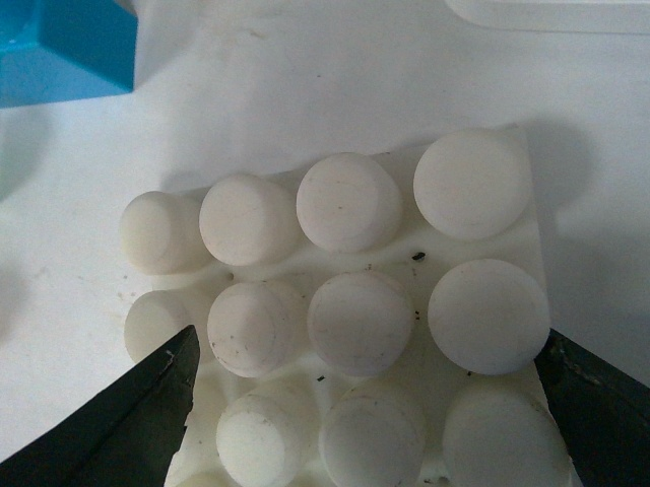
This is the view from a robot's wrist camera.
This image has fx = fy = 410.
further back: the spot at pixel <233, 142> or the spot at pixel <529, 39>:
The spot at pixel <233, 142>
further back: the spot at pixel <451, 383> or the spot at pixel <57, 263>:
The spot at pixel <57, 263>
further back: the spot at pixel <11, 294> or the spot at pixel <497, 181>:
The spot at pixel <11, 294>
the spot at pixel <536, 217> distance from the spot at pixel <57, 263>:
0.181 m
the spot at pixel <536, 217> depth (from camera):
0.101 m
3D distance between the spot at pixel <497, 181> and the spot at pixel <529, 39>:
0.045 m
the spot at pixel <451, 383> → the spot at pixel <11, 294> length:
0.195 m
